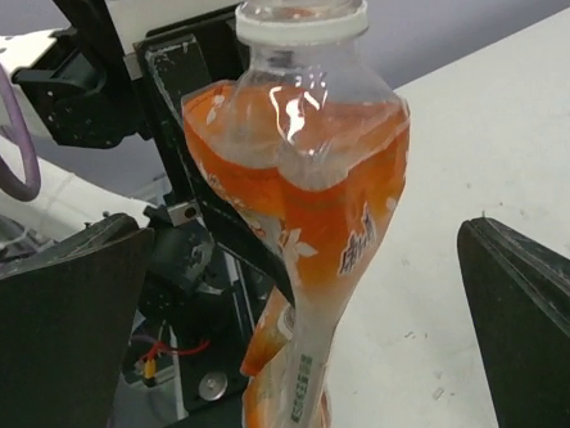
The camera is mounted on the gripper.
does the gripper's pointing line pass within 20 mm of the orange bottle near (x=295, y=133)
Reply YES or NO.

NO

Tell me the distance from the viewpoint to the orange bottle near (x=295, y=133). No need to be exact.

It's 124 mm away.

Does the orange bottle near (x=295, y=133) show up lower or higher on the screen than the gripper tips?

In the photo, the orange bottle near (x=295, y=133) appears higher than the gripper tips.

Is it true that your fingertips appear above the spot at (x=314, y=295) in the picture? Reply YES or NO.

YES.

